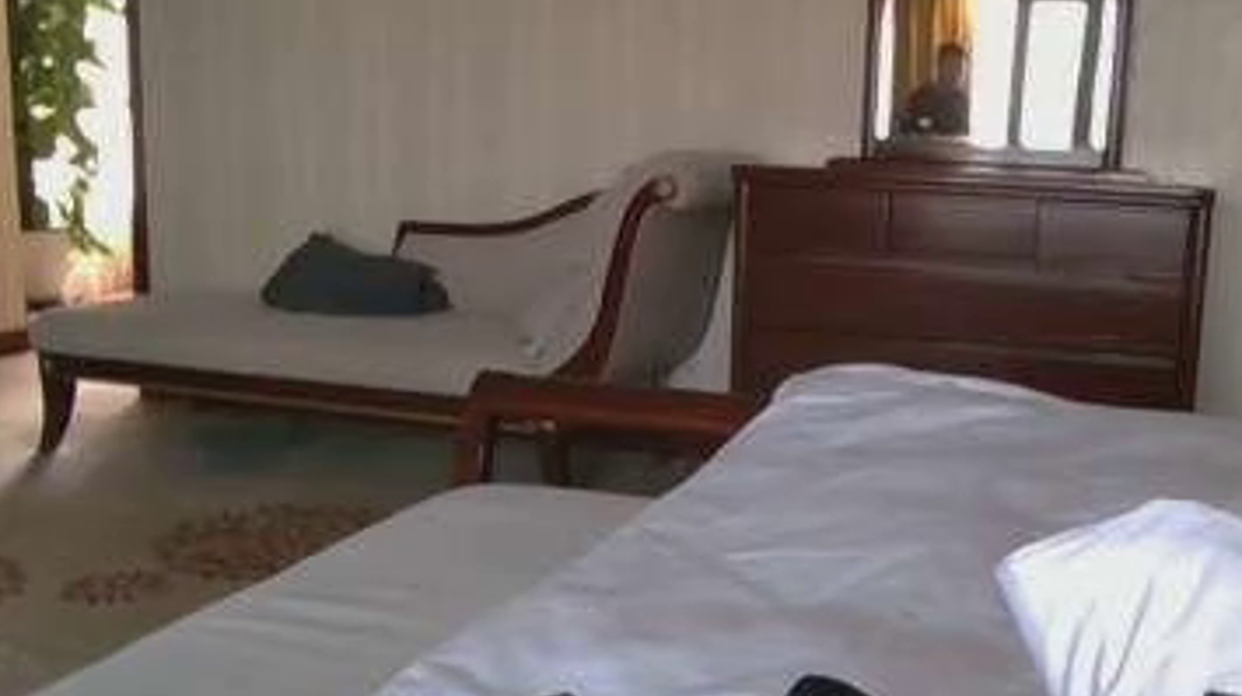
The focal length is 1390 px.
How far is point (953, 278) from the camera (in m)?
3.255
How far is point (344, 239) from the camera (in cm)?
412.0
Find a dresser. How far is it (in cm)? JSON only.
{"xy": [1047, 281], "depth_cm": 320.7}
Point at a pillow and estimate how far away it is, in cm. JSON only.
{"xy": [327, 274], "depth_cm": 377.8}
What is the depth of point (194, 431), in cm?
390.1
